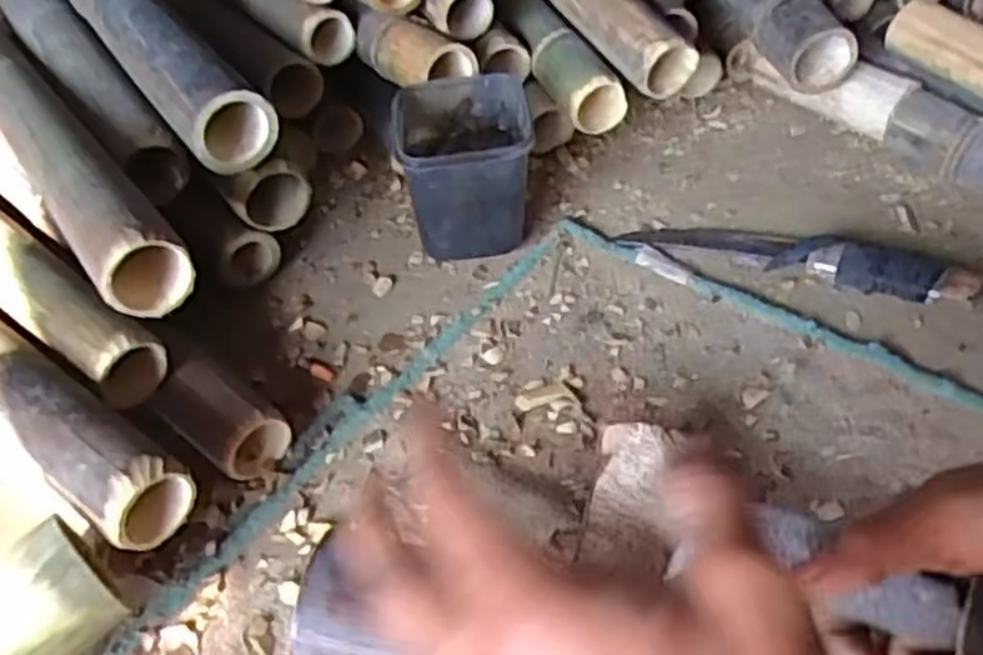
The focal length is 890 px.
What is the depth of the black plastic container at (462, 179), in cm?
77.8
